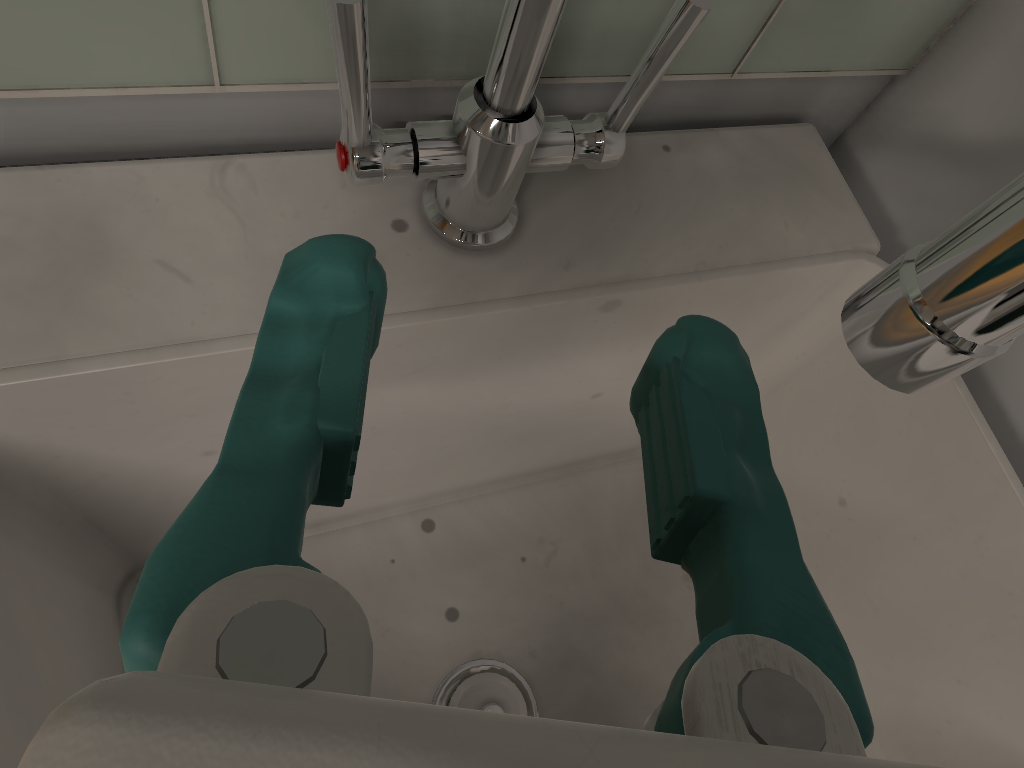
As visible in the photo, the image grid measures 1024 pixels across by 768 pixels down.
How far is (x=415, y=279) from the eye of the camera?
36.4 cm

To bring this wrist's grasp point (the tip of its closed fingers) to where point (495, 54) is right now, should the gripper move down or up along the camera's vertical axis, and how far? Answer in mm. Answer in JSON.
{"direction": "up", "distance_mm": 129}

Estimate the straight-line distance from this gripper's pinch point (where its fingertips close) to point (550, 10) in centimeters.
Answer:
19.8

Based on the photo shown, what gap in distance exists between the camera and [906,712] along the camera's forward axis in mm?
501

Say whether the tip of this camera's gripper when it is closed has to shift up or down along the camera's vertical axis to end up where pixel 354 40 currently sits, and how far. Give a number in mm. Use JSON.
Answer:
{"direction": "up", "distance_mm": 118}

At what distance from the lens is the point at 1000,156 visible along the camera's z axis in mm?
440

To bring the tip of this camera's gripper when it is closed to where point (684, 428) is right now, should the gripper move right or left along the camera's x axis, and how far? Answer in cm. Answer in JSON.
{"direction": "right", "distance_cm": 2.5}

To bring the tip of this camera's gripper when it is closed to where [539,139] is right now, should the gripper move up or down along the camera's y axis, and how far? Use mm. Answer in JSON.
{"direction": "up", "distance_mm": 111}

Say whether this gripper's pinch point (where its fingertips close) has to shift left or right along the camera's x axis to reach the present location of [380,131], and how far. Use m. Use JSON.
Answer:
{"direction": "left", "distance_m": 0.060}

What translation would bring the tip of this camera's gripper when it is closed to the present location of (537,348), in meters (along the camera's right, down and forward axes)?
(0.015, -0.013, 0.302)

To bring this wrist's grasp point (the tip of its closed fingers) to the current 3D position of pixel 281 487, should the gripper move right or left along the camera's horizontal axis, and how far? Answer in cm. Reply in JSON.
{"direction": "left", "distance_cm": 2.6}

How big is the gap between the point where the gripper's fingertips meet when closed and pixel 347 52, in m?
0.193

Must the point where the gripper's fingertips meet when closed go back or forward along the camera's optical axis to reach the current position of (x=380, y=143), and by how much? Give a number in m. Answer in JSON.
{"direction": "forward", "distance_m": 0.192}

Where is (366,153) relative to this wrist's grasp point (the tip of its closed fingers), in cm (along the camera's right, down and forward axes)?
(-6.6, -9.4, 19.0)

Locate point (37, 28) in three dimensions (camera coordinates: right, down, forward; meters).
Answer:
(-0.191, -0.143, 0.282)

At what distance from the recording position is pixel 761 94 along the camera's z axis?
18.51 inches

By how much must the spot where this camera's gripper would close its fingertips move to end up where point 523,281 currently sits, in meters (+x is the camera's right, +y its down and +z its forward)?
(0.005, -0.047, 0.258)

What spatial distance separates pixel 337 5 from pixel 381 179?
8.8 centimetres
